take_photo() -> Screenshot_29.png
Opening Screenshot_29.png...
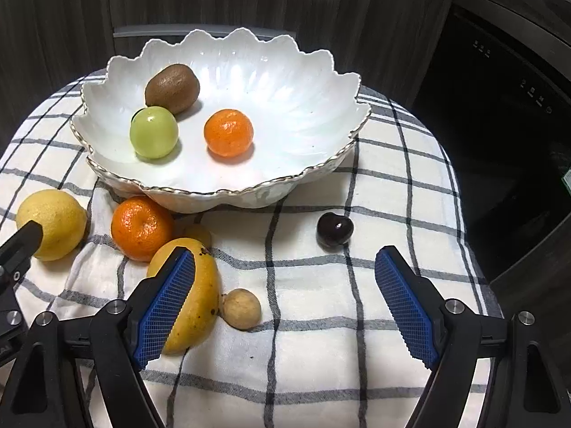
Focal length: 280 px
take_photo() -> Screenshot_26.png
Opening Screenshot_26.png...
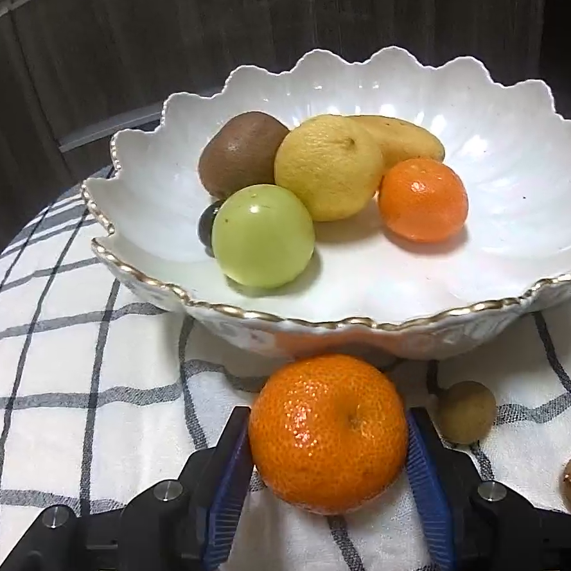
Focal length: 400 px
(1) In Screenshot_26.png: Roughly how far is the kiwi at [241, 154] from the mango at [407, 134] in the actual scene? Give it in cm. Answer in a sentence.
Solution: It's about 10.1 cm.
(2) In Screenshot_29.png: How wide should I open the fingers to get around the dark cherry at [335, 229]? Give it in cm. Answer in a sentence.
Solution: My estimate is 2.7 cm.
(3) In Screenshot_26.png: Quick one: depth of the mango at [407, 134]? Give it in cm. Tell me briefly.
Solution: 21.9 cm from the camera.
